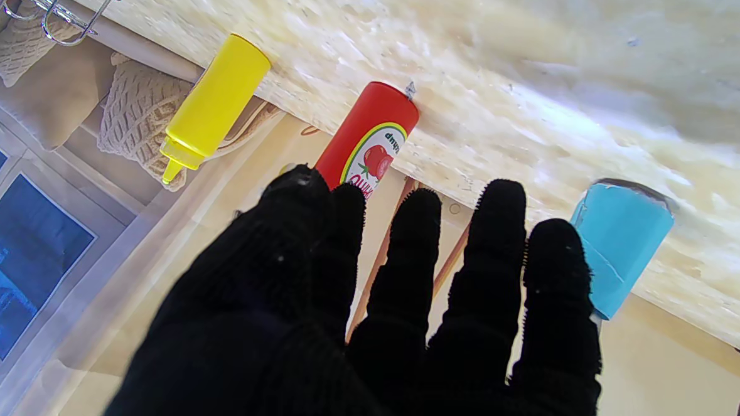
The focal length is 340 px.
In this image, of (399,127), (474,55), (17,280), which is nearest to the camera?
(474,55)

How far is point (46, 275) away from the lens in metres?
0.496

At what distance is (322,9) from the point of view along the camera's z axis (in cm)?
19.4

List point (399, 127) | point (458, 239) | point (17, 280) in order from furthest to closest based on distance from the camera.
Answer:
1. point (17, 280)
2. point (458, 239)
3. point (399, 127)

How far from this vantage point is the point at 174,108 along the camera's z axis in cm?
56.5

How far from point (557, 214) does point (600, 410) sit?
0.244m

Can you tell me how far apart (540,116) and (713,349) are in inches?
15.08

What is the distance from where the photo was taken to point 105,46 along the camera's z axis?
62.5 cm

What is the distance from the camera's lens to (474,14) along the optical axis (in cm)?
13.6

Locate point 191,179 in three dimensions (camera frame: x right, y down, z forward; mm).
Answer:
(-271, -43, 512)

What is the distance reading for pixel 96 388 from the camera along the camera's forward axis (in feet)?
1.435

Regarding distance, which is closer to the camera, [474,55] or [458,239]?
[474,55]

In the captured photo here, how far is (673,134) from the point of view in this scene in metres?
0.136

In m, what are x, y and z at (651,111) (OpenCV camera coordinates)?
(0.106, -0.037, 0.132)

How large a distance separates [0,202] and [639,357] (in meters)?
0.940

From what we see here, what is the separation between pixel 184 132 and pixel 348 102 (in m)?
0.153

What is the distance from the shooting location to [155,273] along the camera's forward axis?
1.562 feet

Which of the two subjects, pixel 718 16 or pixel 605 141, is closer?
pixel 718 16

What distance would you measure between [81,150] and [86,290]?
0.238 m

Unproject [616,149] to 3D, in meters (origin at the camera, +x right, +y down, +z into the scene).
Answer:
(0.116, -0.027, 0.164)

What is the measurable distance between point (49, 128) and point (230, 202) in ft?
1.260

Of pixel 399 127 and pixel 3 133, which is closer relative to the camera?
pixel 399 127

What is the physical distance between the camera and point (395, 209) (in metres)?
0.479
